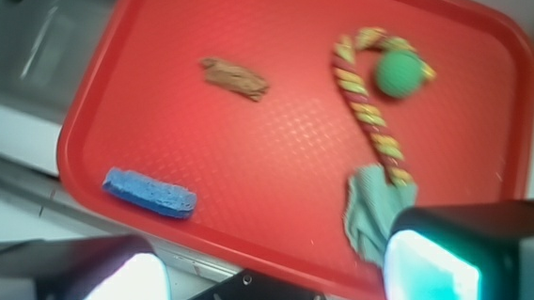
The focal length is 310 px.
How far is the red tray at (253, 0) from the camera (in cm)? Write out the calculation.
Actual size ~ 40.4 cm
Edges: (98, 46), (523, 188)
Size in the image = sqrt((523 - 98)**2 + (188 - 46)**2) = 448 px
Depth = focal length * actual size / size in the image = 310 * 40.4 / 448 = 28.0 cm
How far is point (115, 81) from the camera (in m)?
0.281
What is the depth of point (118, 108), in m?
0.277
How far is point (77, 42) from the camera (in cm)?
33.0
